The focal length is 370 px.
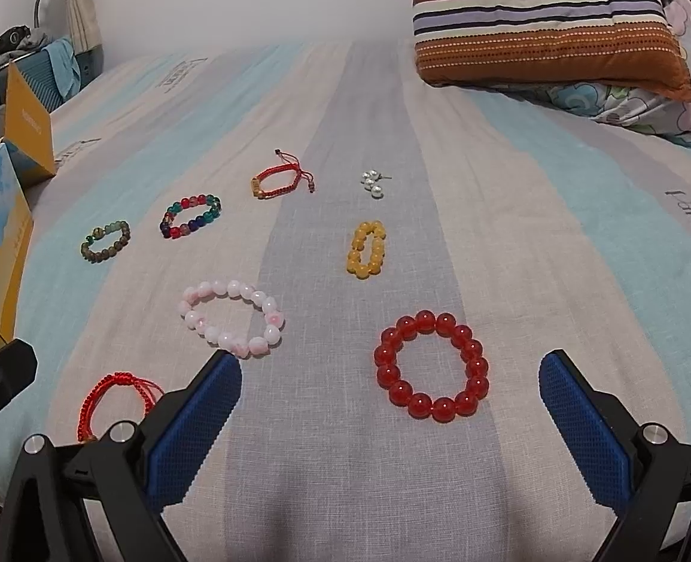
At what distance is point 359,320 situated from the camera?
0.242 m

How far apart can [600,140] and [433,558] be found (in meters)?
0.652

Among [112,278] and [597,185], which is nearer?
[112,278]

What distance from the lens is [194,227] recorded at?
316 millimetres

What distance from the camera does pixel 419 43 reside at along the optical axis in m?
0.726

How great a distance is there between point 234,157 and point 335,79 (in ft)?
1.501

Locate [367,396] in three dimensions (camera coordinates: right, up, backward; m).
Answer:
(0.011, -0.066, -0.202)

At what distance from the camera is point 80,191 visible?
0.405 m

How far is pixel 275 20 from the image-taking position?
101.8 cm

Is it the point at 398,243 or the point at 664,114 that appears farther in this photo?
the point at 664,114

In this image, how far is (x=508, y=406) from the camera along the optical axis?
187 mm

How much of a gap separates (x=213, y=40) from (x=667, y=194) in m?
1.384

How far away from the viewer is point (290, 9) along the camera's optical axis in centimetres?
99.2

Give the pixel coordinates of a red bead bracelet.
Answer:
(431,373)

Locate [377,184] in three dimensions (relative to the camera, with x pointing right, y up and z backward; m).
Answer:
(0.031, 0.099, -0.366)

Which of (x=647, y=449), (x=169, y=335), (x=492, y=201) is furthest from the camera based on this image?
(x=492, y=201)

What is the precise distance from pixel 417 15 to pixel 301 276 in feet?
2.618

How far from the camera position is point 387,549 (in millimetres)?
139
